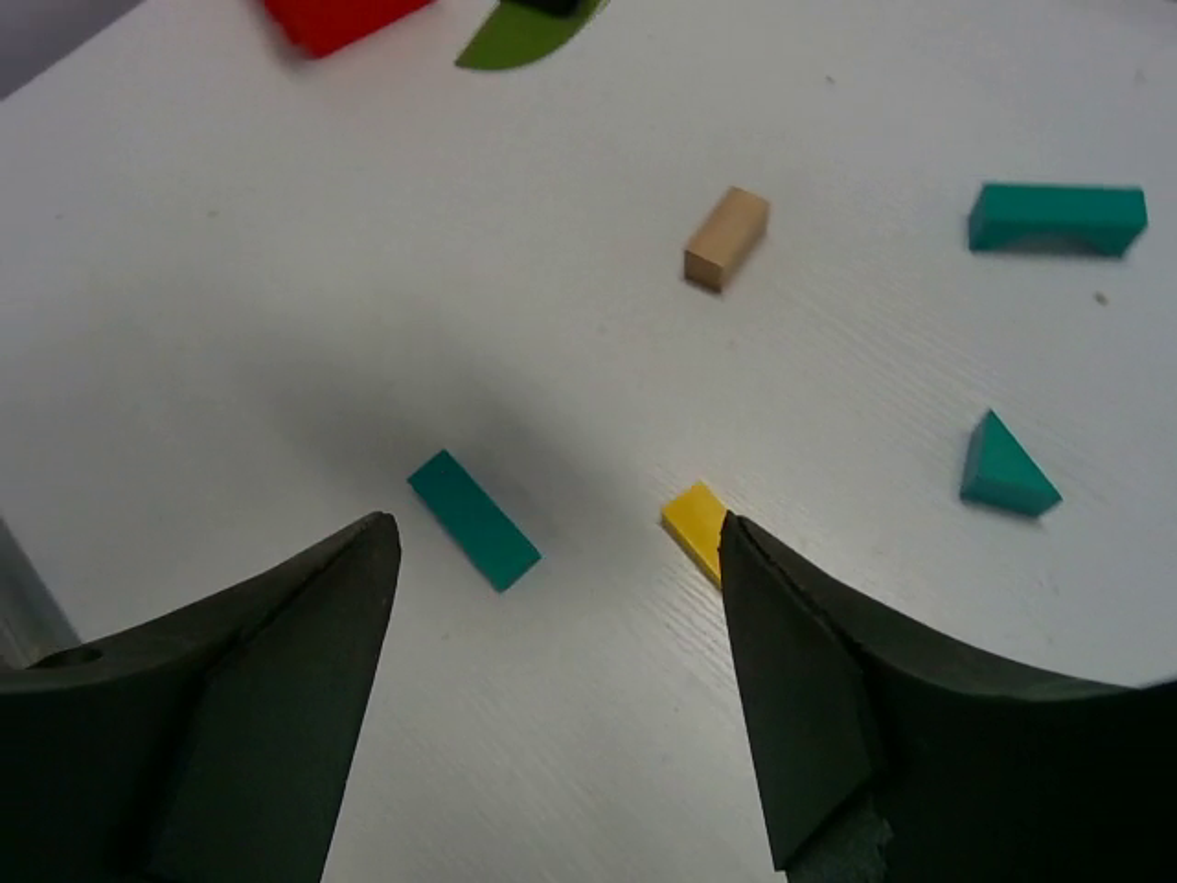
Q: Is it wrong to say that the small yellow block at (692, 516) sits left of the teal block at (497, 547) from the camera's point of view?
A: Yes.
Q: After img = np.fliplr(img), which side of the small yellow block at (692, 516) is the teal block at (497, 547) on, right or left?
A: Right.
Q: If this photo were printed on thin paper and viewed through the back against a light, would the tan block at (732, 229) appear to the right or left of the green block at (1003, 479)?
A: Right.
